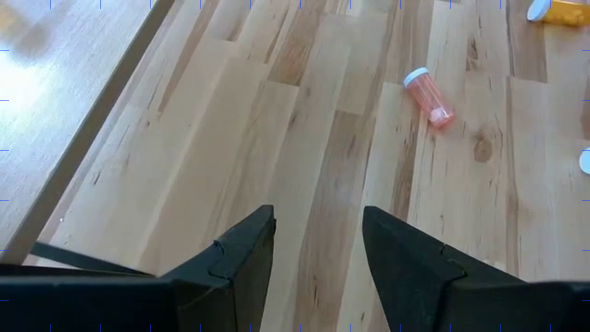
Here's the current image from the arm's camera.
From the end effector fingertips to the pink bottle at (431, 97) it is 247mm.
